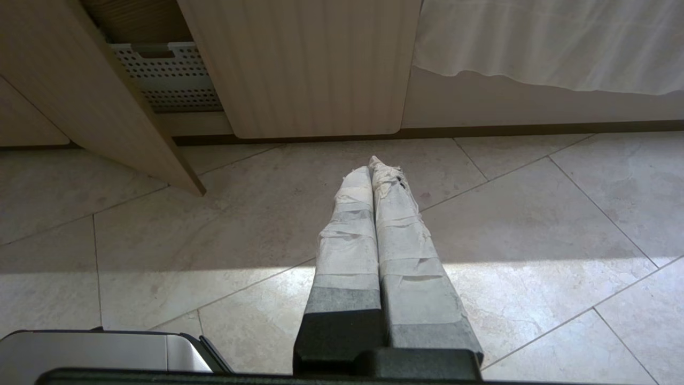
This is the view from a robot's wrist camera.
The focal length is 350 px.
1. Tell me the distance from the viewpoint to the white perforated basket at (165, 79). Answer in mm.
812
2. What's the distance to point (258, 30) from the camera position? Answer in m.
0.630
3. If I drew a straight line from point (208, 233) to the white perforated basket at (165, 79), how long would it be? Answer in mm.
378
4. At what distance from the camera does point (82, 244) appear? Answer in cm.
79.3
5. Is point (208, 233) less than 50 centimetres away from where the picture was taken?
No
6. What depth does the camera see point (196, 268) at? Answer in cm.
75.9
